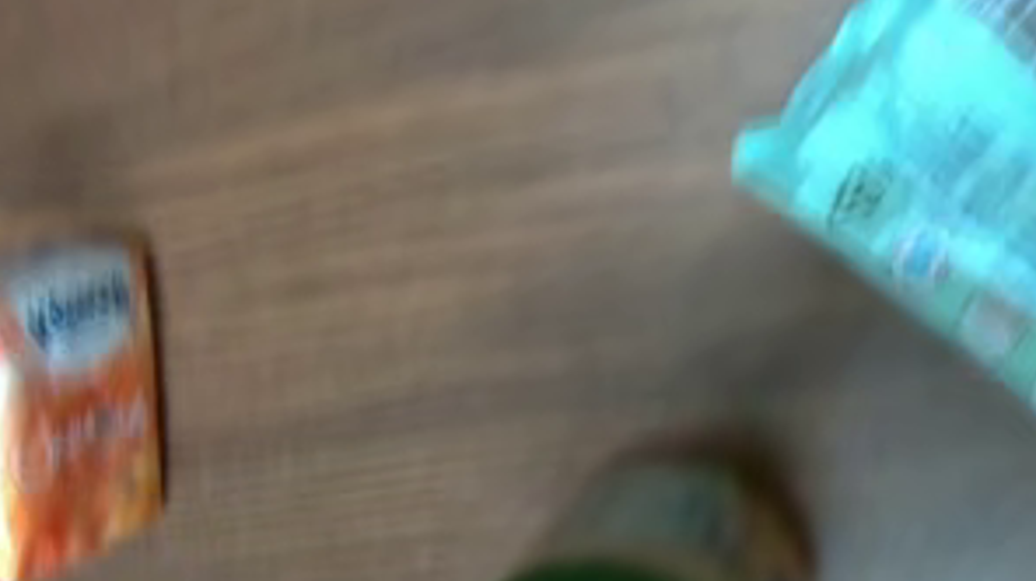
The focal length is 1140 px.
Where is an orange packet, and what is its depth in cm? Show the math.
Pixel: (43, 323)
Endpoints: (29, 257), (60, 571)
Size in pixels = sqrt((60 - 29)^2 + (571 - 257)^2) = 316 px
Actual size: about 7.8 cm
Distance from the camera = focal length * actual size / size in pixels = 1140 * 7.8 / 316 = 28.1 cm
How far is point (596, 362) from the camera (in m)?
0.271
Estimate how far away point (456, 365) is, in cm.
28.1
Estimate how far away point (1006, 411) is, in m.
0.247
